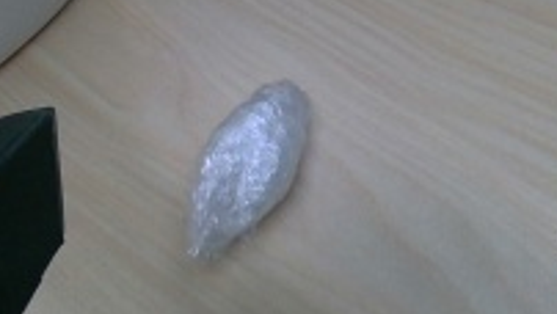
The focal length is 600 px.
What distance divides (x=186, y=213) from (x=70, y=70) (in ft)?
0.221

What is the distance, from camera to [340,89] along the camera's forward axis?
0.634 feet

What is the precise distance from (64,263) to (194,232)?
0.125ft

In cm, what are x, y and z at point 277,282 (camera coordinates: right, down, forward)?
(-0.1, 3.3, 16.5)

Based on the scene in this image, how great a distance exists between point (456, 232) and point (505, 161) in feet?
0.094

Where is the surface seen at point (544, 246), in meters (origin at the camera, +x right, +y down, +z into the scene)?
(0.072, 0.024, 0.170)

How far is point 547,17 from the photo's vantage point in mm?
207

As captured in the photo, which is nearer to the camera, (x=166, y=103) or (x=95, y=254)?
(x=95, y=254)

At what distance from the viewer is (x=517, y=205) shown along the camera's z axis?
175 millimetres

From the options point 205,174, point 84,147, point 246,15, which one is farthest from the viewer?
point 246,15

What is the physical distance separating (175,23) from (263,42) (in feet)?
0.107

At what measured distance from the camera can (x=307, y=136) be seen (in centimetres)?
18.6

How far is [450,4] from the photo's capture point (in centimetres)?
21.0

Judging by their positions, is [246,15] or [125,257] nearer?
[125,257]

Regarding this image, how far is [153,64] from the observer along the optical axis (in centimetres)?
19.9

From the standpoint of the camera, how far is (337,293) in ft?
0.538

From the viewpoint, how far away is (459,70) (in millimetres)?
196

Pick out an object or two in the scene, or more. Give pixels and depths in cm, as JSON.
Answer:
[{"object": "crumpled plastic wad", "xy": [249, 169], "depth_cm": 16.5}]
